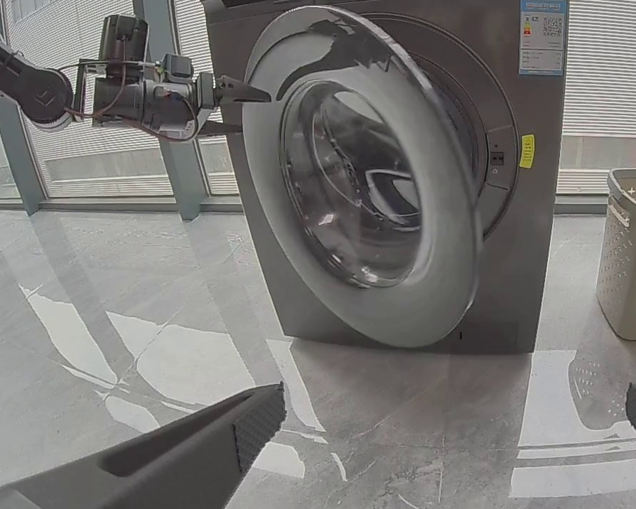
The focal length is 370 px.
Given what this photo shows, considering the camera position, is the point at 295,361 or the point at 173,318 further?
the point at 173,318

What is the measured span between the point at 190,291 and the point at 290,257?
59.6cm

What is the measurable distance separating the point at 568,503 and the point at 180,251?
142.6 centimetres

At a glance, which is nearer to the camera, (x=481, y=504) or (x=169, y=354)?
(x=481, y=504)

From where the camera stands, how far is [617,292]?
645 mm

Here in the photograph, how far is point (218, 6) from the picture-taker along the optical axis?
0.55 metres

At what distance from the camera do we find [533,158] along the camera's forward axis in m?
0.48

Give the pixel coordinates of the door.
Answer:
(364, 178)

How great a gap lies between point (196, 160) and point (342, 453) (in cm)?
141.1

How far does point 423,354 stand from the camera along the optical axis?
0.81 m

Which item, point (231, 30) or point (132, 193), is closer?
point (231, 30)

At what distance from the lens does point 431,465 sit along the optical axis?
1.952ft

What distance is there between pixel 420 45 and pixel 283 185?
0.34 metres

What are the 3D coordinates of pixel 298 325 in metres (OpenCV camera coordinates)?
(-0.050, 0.166, 0.901)

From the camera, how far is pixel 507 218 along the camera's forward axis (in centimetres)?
55.3

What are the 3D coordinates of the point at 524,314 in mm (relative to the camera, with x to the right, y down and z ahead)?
(395, 130, 650)

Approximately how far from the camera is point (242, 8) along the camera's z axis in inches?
21.07

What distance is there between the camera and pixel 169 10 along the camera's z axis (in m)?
1.35
